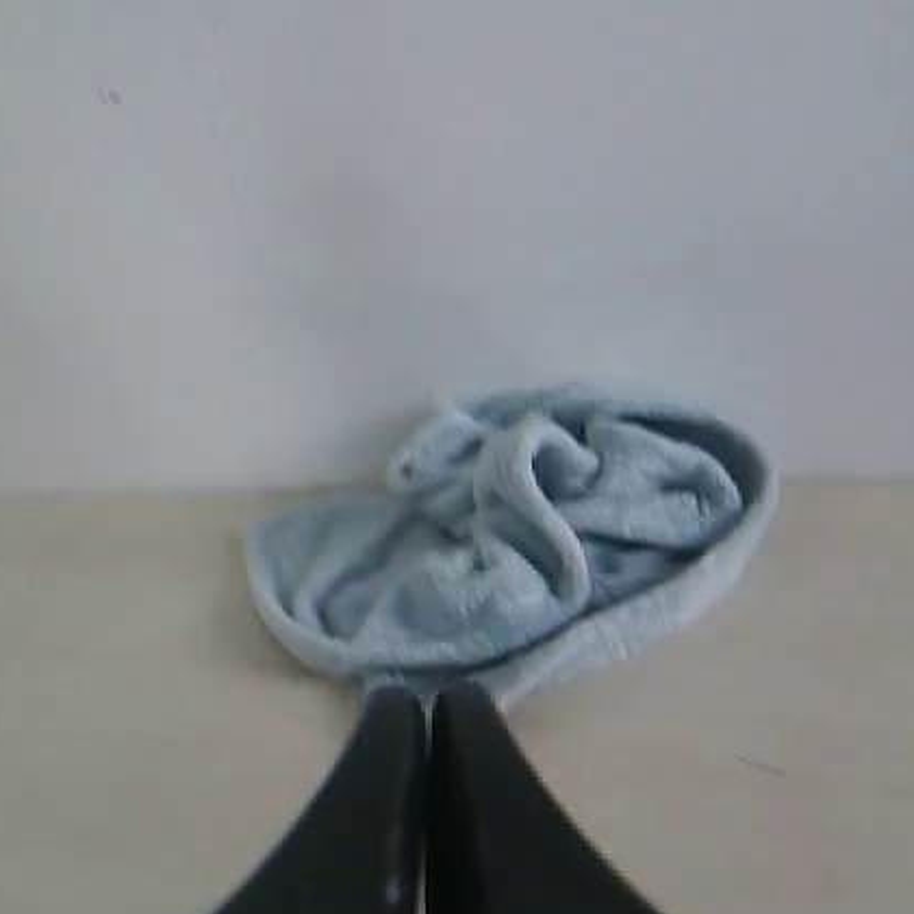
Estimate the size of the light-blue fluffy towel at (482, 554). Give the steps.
True size ≈ 30.8 cm
Endpoints: (278, 637), (753, 444)
Size in the image = √((753 - 278)² + (637 - 444)²) = 513 px
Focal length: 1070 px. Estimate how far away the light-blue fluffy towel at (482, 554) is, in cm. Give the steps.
Distance from the camera = focal length × true size / size in the image = 1070 × 30.8 / 513 = 64.2 cm
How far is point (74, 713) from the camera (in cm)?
65.6
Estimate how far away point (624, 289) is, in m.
0.64
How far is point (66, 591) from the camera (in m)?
0.80
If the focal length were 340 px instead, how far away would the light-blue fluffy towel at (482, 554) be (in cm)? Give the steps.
Distance from the camera = focal length × true size / size in the image = 340 × 30.8 / 513 = 20.4 cm
